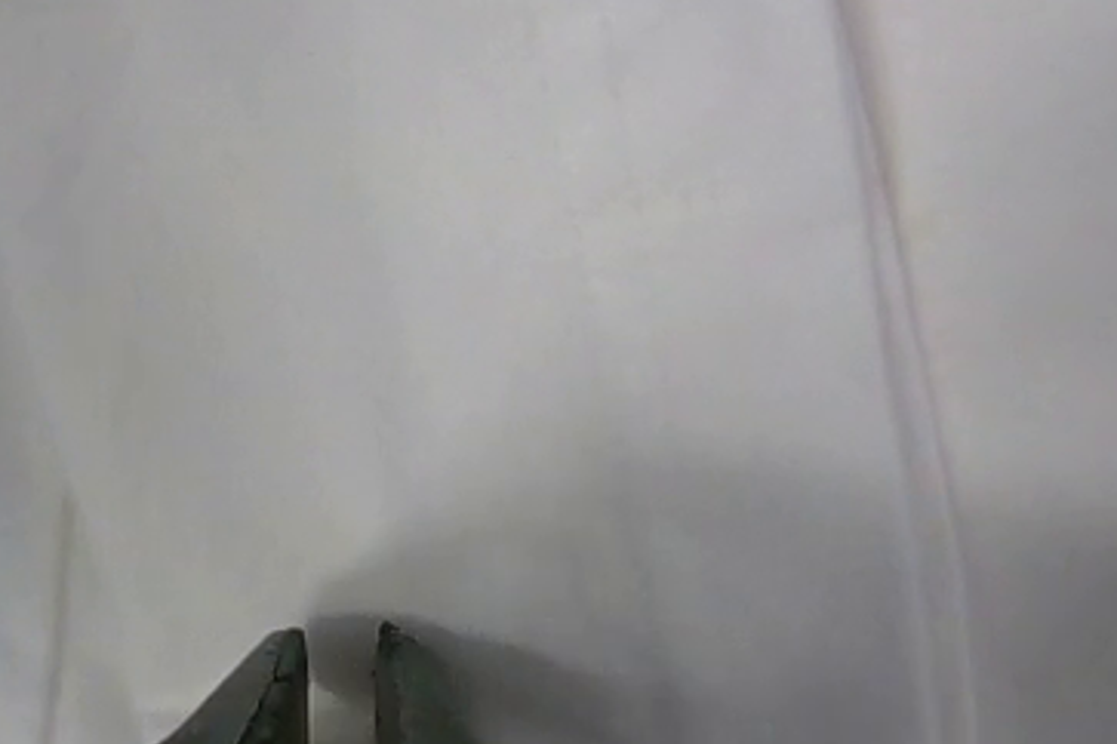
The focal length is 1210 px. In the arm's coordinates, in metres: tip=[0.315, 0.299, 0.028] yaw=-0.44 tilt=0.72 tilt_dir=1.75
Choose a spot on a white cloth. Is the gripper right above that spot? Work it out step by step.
White cloth: pixel (709, 250)
Spot straight below the gripper: (362, 644)
Offset right in the image ≈ 0.039 m
Offset up in the image ≈ 0.051 m
Image right, in the arm's axes = (cos(yaw), sin(yaw)) = (cos(-0.44), sin(-0.44)) = (0.905, -0.426)
Image up, in the arm's axes = (-sin(yaw), cos(yaw)) = (0.426, 0.905)
Move = offset right × image right + offset up × image up = 0.039 × (0.905, -0.426) + 0.051 × (0.426, 0.905) = (0.057, 0.030) m
Target = tip + move = (0.315, 0.299) + (0.057, 0.030) = (0.372, 0.329) m
Distance to move = √(0.057² + 0.030²) = 0.064 m
Lined up (within 0.02 m)? 0.064 ≥ 0.02, so no
